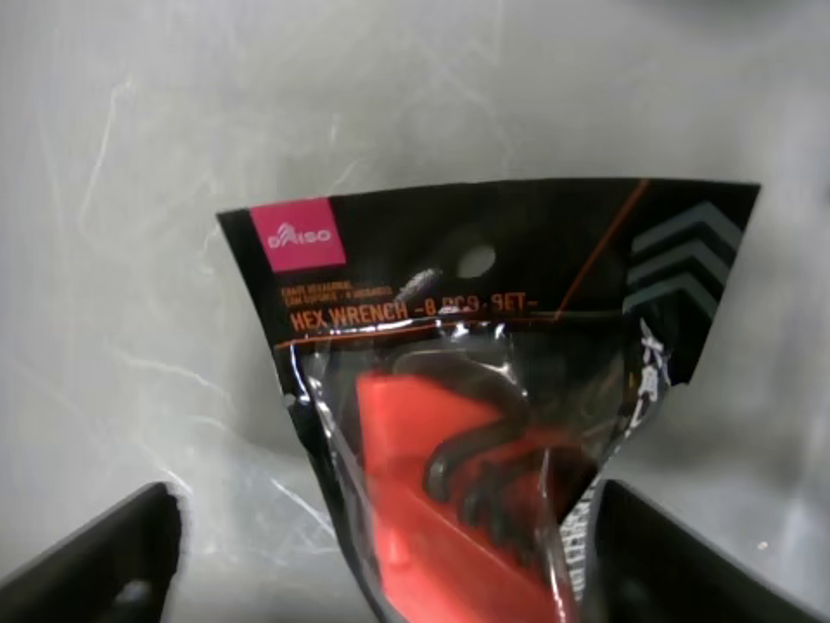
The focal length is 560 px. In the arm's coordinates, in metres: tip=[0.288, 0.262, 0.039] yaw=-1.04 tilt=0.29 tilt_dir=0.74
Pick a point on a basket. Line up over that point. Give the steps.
Basket: pixel (25, 243)
Going straight down, the gripper lands at: (382, 511)
Gap right in the picture ~ -0.075 m
Gap up in the picture ~ 0.043 m
Picture right, in the arm's axes = (cos(yaw), sin(yaw)) = (cos(-1.04), sin(-1.04)) = (0.506, -0.862)
Picture up, in the arm's axes = (-sin(yaw), cos(yaw)) = (0.862, 0.506)
Move = gap right * picture right + gap up * picture up = -0.075 * (0.506, -0.862) + 0.043 * (0.862, 0.506) = (-0.001, 0.086) m
Target = tip + move = (0.288, 0.262) + (-0.001, 0.086) = (0.287, 0.348) m
Length of the move = sqrt((-0.001)**2 + 0.086**2) = 0.086 m
Lined up already (within 0.02 m)? 0.086 >= 0.02, so no
